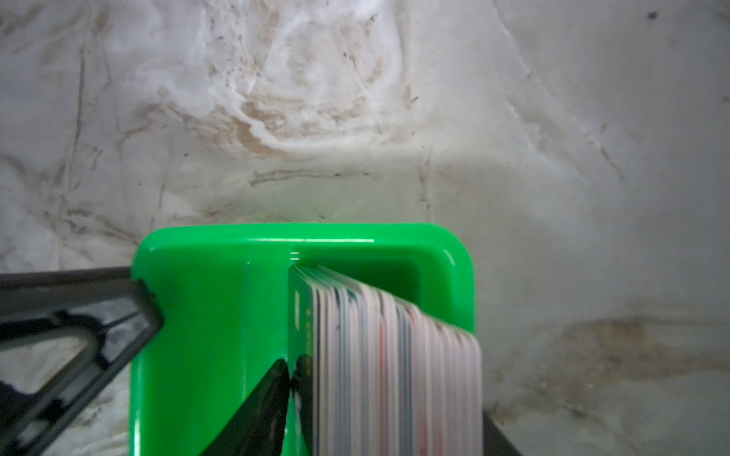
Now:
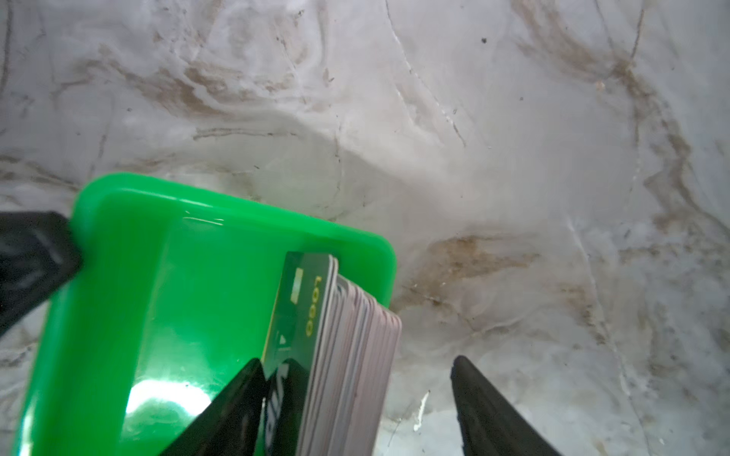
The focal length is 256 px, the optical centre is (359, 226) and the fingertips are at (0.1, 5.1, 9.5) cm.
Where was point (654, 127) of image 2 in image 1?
out of view
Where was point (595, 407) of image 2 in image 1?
out of view
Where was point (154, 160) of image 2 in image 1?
[210, 210]
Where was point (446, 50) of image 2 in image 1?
[585, 39]
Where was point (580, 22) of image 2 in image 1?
out of view
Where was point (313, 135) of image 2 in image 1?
[391, 174]
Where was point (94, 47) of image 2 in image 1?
[153, 89]
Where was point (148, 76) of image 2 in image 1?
[204, 116]
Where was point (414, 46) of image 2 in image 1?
[533, 41]
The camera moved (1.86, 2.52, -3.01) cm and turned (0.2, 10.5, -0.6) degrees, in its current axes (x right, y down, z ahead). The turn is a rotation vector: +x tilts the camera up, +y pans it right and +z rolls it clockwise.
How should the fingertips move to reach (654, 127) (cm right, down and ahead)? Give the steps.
In image 1: out of view, so can't triangulate
Depth ≈ 13.4 cm
Right of the camera ≈ 15.5 cm
Down from the camera ≈ -4.8 cm
From the fingertips = (right, down, depth) - fingertips = (15.5, -4.8, 13.4) - (0.1, 5.1, 9.5) = (15.4, -9.9, 3.9) cm
Between the fingers? no
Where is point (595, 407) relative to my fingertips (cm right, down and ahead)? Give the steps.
In image 1: out of view, so can't triangulate
Depth ≈ 12.9 cm
Right of the camera ≈ 11.9 cm
Down from the camera ≈ 8.5 cm
From the fingertips = (right, down, depth) - fingertips = (11.9, 8.5, 12.9) - (0.1, 5.1, 9.5) = (11.8, 3.4, 3.4) cm
Between the fingers? no
